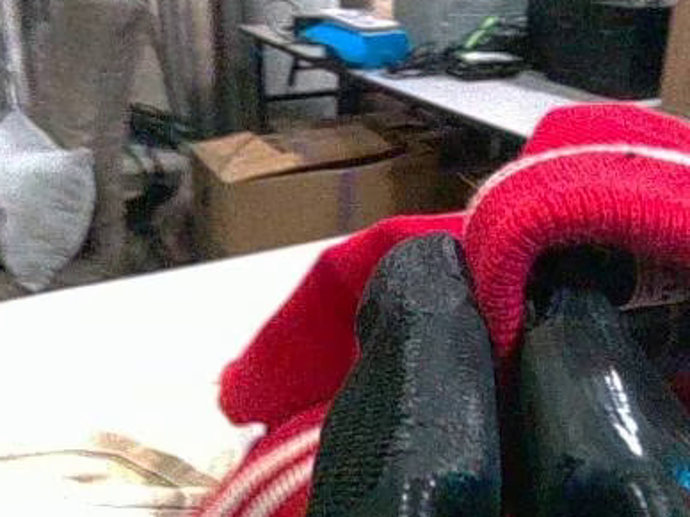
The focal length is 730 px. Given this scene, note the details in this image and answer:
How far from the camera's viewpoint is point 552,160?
79 mm

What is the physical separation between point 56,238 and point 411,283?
118.6 cm

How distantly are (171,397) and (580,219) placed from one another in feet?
1.496

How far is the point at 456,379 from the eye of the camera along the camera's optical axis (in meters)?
0.064

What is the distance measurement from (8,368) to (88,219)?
697mm

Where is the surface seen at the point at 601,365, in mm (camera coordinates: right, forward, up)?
(23, 64, -10)

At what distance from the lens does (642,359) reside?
0.066 m

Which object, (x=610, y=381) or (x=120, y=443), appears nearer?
(x=610, y=381)

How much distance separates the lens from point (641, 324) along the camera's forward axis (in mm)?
78

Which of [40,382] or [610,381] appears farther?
[40,382]

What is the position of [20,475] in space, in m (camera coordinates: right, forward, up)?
(-0.178, 0.427, -0.119)

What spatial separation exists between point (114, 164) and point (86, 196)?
75 mm

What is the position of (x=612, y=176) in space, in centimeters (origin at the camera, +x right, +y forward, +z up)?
(2.8, 7.3, 0.8)

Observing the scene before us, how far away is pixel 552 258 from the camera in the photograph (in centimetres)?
7.6

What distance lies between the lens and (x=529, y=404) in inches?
2.58

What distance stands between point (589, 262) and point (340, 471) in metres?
0.035

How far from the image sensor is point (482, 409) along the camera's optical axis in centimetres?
6.2

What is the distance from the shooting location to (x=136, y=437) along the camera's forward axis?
45.4 cm

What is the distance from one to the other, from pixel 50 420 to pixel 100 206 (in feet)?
2.640

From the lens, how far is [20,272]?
116.4 cm
